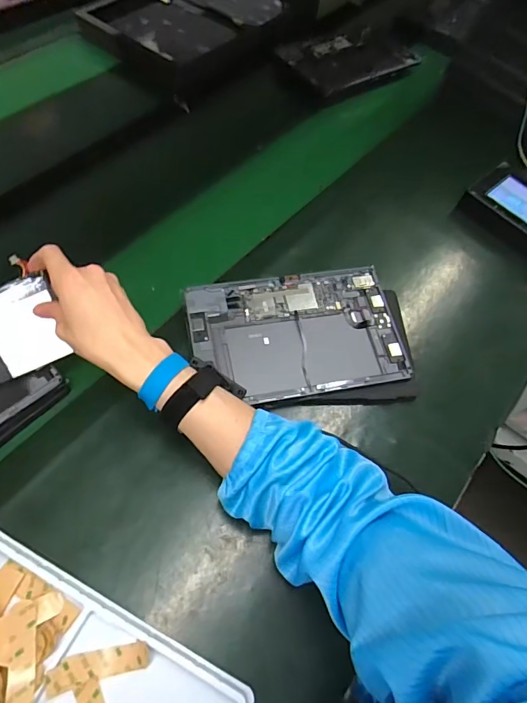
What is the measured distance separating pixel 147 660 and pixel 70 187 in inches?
24.36

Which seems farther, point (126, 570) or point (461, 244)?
point (461, 244)

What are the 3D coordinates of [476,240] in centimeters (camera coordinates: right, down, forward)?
(33.7, -17.5, 67.8)

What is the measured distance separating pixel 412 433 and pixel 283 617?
233 mm

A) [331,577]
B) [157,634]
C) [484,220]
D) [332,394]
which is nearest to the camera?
[331,577]

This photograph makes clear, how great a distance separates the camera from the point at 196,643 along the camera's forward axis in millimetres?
386

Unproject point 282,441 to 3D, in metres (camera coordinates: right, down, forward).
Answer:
(0.017, 0.079, 0.378)

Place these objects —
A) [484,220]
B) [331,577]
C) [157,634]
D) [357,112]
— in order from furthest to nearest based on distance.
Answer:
1. [357,112]
2. [484,220]
3. [157,634]
4. [331,577]

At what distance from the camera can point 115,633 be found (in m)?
0.379

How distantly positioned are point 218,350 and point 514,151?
2.051 feet

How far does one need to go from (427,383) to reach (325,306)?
0.159 metres

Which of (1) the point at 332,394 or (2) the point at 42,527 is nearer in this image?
(2) the point at 42,527

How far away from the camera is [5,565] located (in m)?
0.393

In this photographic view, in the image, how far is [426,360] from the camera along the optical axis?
54.9cm

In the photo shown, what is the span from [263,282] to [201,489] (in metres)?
0.272

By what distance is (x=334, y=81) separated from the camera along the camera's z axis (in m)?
0.819

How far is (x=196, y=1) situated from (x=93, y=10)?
0.226 meters

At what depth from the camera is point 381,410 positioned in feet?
1.680

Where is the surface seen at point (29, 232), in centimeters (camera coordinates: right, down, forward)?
(-33.5, -17.0, 61.4)

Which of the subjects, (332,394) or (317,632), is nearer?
(317,632)

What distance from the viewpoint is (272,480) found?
14.42 inches

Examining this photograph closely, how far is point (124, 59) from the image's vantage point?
0.844 meters

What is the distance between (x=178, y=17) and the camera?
93.5 centimetres
